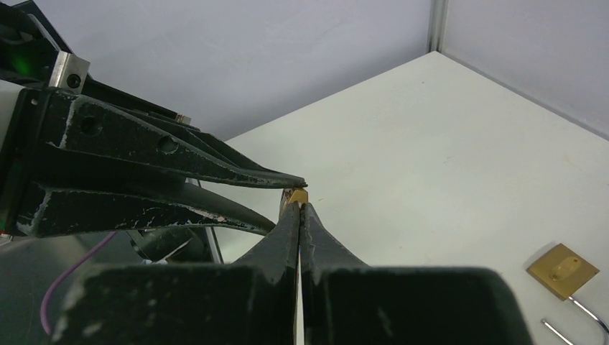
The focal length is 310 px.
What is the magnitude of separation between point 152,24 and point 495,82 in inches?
29.48

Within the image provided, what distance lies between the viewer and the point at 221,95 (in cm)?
71.9

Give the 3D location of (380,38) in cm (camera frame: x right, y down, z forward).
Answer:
(20.1, -34.9, 79.8)

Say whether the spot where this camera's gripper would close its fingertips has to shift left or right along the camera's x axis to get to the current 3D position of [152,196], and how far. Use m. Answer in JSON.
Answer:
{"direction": "left", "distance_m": 0.070}

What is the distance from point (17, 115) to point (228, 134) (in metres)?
0.681

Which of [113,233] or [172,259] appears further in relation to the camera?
[113,233]

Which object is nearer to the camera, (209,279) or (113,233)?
(209,279)

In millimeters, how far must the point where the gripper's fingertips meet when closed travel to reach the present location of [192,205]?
55

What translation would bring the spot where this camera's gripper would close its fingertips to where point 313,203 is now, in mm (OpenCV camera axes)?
(21, 39, 429)

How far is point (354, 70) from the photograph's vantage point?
0.828m

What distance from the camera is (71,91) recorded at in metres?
0.127

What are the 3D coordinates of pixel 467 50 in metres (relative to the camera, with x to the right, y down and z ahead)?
(0.416, -0.311, 0.780)

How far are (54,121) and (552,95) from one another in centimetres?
80.9

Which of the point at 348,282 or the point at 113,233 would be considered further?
the point at 113,233

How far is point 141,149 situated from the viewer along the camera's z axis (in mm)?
136

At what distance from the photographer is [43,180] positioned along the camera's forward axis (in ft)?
0.395

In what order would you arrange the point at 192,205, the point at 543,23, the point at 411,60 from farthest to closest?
the point at 411,60 > the point at 543,23 > the point at 192,205

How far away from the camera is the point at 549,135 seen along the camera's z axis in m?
0.585

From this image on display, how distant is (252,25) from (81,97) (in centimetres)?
60.1

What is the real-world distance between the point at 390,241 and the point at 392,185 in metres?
0.117

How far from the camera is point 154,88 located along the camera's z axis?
2.118ft

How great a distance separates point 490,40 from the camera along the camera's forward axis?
0.710m

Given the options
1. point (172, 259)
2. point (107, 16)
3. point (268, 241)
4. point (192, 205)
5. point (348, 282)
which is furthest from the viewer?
point (107, 16)

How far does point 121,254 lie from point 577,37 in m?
0.922

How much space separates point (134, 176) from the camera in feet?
0.481

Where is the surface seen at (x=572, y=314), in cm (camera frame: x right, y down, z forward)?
(34.1, 17.8, 39.0)

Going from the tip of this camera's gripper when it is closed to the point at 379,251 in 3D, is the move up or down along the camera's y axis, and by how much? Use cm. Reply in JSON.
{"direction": "down", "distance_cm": 10.7}
